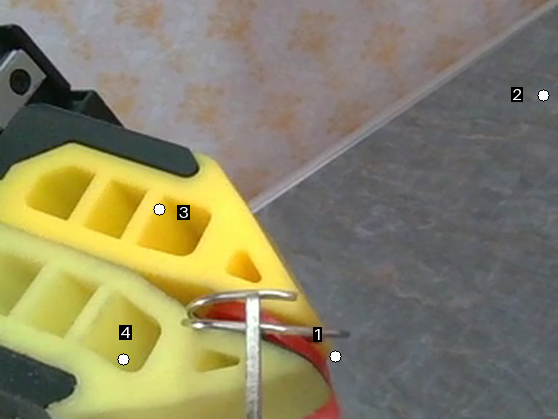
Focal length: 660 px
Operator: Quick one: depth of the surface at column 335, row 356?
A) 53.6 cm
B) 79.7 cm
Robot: A
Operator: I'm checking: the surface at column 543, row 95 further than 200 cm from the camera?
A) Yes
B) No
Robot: B
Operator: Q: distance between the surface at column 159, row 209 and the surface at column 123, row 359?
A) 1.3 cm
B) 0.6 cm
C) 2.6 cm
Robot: C
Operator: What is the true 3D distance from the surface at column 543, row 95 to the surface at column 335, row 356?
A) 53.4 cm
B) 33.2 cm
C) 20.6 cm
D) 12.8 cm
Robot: B
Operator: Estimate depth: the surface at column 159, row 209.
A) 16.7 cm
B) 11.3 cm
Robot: B
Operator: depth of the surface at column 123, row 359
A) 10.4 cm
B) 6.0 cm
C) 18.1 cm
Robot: A
